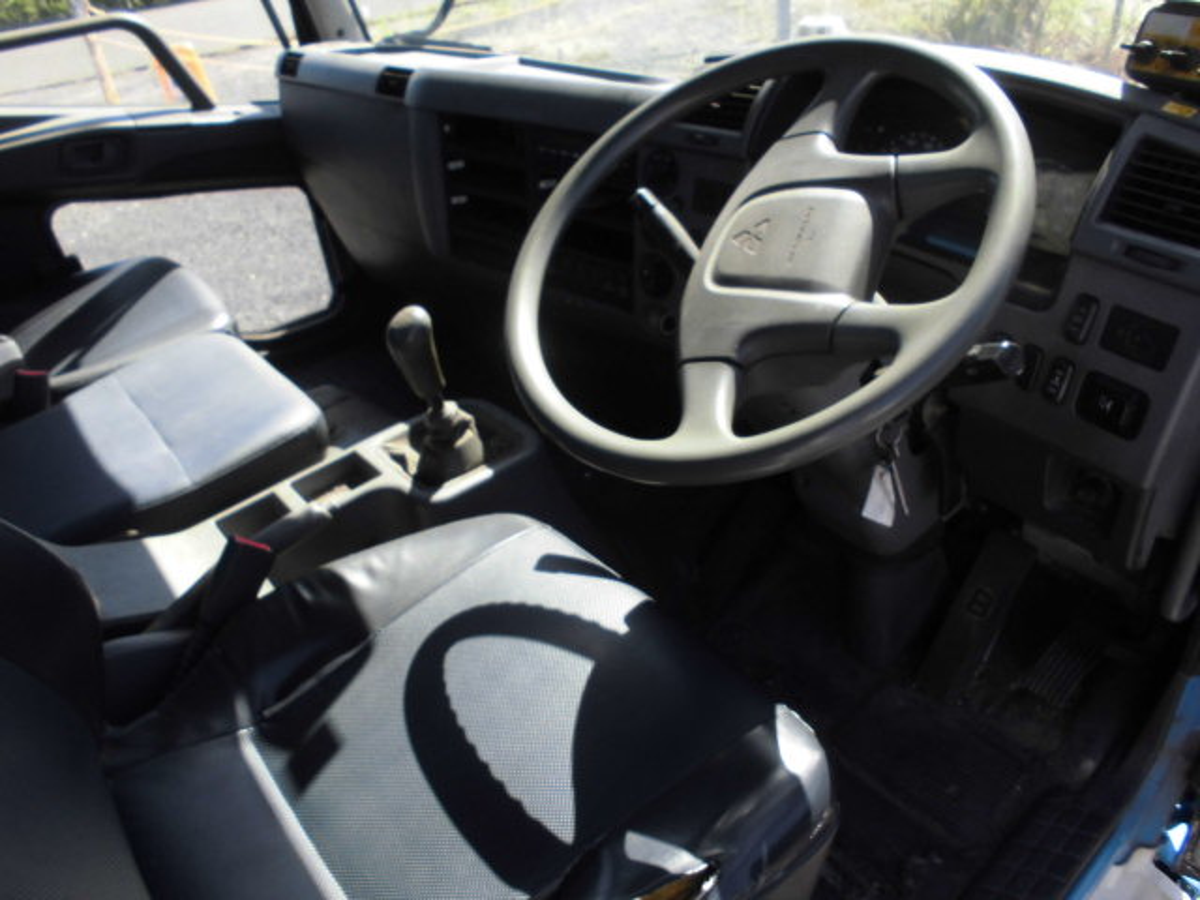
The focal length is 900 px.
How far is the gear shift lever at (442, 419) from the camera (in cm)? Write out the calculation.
Edge pixels: (415, 305), (453, 480)
Physical size ≈ 20.0 cm
Size in pixels = √((453 − 415)² + (480 − 305)²) = 179 px
Depth = focal length × physical size ÷ size in pixels = 900 × 20.0 ÷ 179 = 100.6 cm
